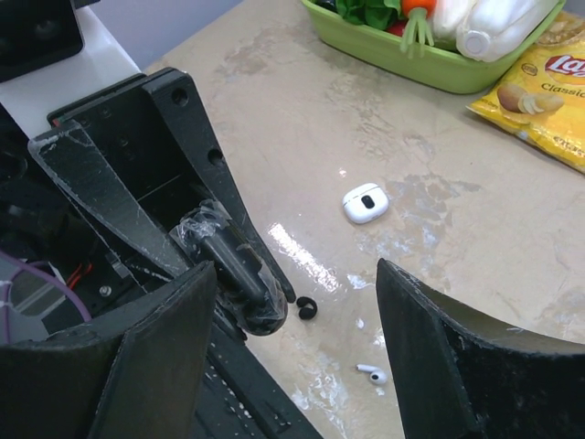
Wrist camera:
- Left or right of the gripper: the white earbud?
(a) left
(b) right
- (b)
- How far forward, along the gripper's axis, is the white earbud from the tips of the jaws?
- 3 centimetres.
